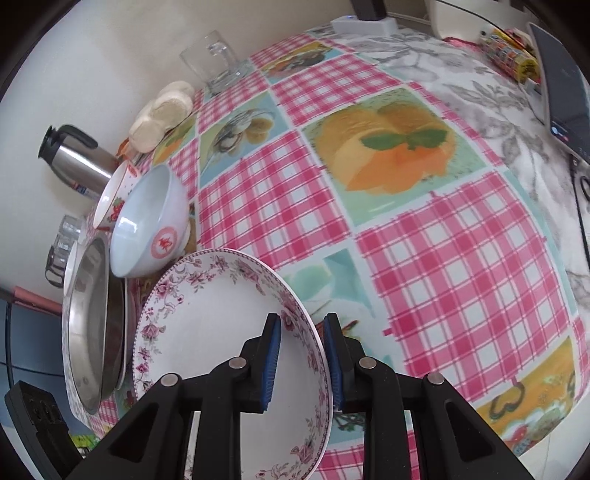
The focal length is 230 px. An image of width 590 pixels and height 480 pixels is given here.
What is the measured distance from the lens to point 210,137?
0.254 metres

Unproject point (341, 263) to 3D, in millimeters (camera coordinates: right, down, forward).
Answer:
(26, 2, 137)

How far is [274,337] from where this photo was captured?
10.0cm

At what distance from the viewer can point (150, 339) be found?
161mm

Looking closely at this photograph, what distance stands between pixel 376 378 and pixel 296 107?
0.808 feet

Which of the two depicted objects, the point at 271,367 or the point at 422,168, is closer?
the point at 271,367

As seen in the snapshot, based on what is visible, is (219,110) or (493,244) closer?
(493,244)

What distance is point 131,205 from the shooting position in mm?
199

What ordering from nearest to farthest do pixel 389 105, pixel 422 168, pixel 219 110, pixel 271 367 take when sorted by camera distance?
1. pixel 271 367
2. pixel 422 168
3. pixel 389 105
4. pixel 219 110

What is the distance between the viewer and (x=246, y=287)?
0.144 m

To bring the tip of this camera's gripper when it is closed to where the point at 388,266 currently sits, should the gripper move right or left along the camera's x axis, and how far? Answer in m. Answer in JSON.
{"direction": "right", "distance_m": 0.051}

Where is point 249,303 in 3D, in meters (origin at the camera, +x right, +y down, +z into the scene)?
(-0.033, 0.028, 0.143)

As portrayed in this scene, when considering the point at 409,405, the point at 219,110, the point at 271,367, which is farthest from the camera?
the point at 219,110

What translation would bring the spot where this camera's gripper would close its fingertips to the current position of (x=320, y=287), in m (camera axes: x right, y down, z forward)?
(0.012, -0.020, 0.009)

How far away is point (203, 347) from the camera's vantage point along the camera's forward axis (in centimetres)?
15.2

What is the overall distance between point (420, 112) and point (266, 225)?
6.48 inches

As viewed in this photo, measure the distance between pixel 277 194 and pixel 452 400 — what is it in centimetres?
17.0

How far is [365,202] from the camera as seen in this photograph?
142 mm

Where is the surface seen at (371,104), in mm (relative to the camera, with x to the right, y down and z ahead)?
(66, -143, 164)

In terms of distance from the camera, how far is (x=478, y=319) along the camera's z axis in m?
0.094

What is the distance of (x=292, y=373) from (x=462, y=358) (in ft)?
0.321

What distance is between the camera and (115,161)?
1.270 ft

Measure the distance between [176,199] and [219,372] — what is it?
14.1 centimetres

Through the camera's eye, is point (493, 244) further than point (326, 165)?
No

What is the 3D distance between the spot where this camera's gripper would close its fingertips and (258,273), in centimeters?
3.8

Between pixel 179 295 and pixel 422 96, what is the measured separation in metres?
0.279

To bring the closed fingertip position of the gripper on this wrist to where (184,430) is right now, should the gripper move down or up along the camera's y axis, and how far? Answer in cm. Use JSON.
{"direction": "down", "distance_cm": 2.2}
